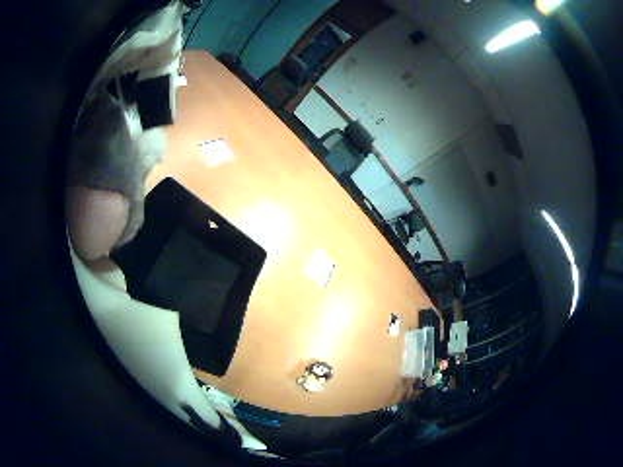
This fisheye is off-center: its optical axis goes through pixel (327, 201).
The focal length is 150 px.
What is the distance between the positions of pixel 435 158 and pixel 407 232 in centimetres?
162.9

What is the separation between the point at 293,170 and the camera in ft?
3.076

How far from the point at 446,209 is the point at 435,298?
1872mm

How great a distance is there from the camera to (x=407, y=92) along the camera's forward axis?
189.6cm

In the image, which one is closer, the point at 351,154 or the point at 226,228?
the point at 226,228

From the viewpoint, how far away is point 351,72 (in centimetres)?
210.8

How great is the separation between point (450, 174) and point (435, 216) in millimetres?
947

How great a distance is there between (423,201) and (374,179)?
3.567 feet

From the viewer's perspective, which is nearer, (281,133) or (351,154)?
(281,133)

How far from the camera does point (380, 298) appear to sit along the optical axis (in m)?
0.856

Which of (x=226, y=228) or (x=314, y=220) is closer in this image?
(x=226, y=228)

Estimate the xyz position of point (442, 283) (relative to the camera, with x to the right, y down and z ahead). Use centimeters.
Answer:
(226.6, 166.0, 210.3)

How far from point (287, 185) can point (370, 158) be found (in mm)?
2261

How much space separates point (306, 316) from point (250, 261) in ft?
1.219

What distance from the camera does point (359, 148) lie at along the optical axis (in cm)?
134.1

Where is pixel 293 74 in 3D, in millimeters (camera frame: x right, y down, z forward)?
(-343, -1220, 1128)

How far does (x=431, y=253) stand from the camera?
2.926 m

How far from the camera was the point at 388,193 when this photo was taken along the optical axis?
2.845 meters

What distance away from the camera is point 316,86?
2.449 metres

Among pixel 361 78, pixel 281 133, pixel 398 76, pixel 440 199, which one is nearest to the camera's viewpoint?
pixel 281 133

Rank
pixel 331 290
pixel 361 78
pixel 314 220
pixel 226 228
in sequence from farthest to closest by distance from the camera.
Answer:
1. pixel 361 78
2. pixel 314 220
3. pixel 331 290
4. pixel 226 228

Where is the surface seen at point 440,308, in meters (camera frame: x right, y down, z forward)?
(2.409, 2.334, 2.062)

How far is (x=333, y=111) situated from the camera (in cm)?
257.8
